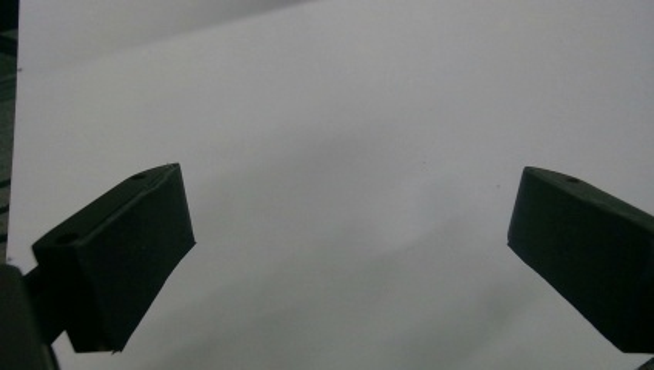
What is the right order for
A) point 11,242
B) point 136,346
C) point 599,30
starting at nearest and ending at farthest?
1. point 136,346
2. point 11,242
3. point 599,30

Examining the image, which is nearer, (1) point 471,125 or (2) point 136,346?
(2) point 136,346

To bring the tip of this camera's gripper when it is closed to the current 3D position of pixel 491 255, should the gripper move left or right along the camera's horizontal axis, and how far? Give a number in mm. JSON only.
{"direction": "right", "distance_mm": 56}

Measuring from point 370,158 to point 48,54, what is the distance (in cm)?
19.9

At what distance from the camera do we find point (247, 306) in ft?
0.396

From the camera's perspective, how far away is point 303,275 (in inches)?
5.06

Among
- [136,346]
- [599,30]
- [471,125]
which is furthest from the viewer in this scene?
[599,30]

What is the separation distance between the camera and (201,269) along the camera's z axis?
5.03 inches

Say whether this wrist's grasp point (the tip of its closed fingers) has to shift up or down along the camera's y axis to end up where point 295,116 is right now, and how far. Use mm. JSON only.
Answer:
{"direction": "up", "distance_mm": 37}

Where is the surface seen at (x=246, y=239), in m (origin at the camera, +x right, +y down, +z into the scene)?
(-0.033, 0.022, 0.135)

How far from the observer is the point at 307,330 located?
0.387 ft

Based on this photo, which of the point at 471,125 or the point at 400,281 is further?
the point at 471,125

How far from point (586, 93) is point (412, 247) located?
0.142 metres

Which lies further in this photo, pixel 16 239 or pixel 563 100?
pixel 563 100

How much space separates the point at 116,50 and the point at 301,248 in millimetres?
170

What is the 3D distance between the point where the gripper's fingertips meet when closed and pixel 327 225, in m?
0.033

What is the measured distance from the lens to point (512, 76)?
190 millimetres

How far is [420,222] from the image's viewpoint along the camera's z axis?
0.465 ft

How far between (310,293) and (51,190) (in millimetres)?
124

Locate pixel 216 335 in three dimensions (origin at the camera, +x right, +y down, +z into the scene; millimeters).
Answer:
(-38, 52, 115)

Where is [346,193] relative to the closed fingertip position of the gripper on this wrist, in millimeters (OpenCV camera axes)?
(-1, 2, 36)

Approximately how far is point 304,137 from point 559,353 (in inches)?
5.22

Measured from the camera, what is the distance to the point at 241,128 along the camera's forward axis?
16.7 centimetres

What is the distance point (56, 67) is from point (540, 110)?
0.271 m

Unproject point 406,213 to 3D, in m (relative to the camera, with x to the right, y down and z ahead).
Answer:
(0.034, 0.012, 0.144)

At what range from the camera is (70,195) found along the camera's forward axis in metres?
0.146

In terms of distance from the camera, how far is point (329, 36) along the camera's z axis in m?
0.207
